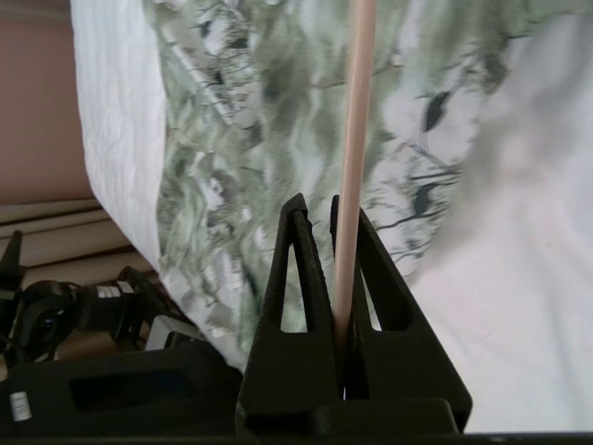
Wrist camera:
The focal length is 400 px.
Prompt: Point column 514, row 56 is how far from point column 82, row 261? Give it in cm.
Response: approx 169.8 cm

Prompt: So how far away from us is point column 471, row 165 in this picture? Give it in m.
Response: Somewhere near 0.203 m.

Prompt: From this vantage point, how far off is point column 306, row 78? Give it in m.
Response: Close to 0.280 m.

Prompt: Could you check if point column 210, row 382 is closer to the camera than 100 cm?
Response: yes

